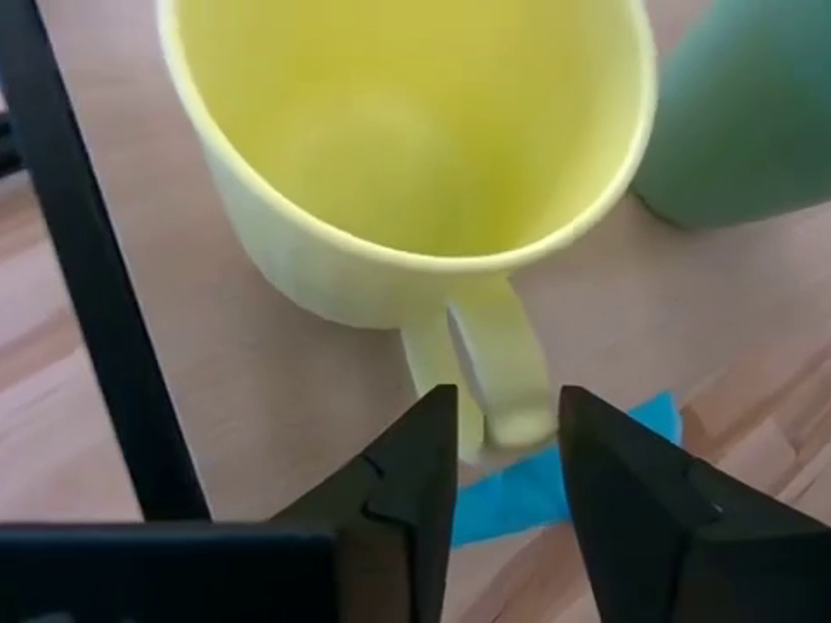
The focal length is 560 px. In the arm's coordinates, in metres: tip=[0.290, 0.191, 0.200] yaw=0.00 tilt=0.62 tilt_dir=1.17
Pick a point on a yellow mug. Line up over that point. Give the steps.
Yellow mug: at (409, 156)
Where the gripper would land: (518, 413)
Offset right in the image ≈ -0.015 m
Offset up in the image ≈ 0.076 m
Image right, in the arm's axes = (cos(yaw), sin(yaw)) = (cos(0.00), sin(0.00)) = (1.000, 0.000)
Image up, in the arm's axes = (-sin(yaw), cos(yaw)) = (0.000, 1.000)
Move = offset right · image right + offset up · image up = -0.015 · (1.000, 0.000) + 0.076 · (0.000, 1.000) = (-0.015, 0.076) m
Goal = tip + move = (0.290, 0.191) + (-0.015, 0.076) = (0.275, 0.267) m
Length of the move = √((-0.015)² + 0.076²) = 0.077 m
Lined up before moving (within 0.02 m)? 0.077 ≥ 0.02, so no
